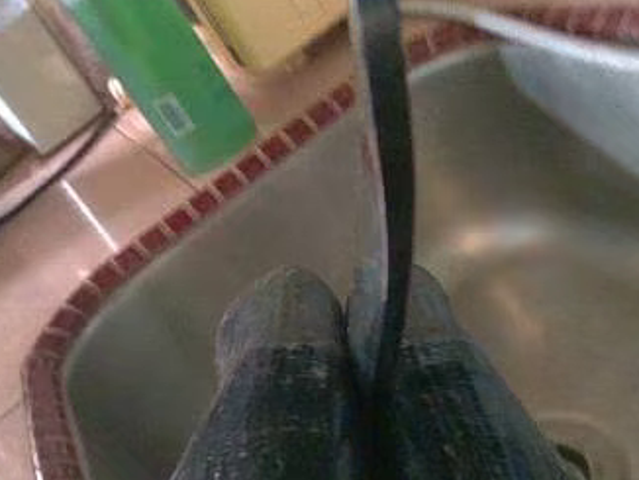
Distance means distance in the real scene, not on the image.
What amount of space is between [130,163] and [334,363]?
598 mm

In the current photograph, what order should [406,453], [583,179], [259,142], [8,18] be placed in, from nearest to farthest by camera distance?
[406,453] < [583,179] < [259,142] < [8,18]

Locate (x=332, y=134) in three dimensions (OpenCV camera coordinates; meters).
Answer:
(0.008, -0.067, 0.509)

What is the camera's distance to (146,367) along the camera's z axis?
0.477m

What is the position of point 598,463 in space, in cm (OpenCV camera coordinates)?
(13.5, 10.9, 38.6)

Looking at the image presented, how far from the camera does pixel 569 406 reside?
0.421 metres

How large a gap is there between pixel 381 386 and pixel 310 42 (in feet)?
1.712

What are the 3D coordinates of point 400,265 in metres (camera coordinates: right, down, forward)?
(0.007, 0.002, 0.066)

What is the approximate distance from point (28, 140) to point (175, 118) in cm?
43.1

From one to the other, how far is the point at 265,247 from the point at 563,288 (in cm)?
18.6

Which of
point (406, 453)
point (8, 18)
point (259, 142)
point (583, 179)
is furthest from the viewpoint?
point (8, 18)

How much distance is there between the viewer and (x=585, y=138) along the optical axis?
438 mm

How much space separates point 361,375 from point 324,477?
1.5cm

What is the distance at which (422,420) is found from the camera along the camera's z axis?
0.219 ft

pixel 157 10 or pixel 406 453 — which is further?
pixel 157 10

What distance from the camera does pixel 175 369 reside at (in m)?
0.492

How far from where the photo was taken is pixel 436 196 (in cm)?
52.8

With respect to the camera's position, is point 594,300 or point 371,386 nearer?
point 371,386

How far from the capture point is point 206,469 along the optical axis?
63 mm

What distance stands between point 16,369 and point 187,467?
1.297 ft

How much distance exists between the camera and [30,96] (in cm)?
84.1

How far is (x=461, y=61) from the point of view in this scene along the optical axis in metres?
0.483
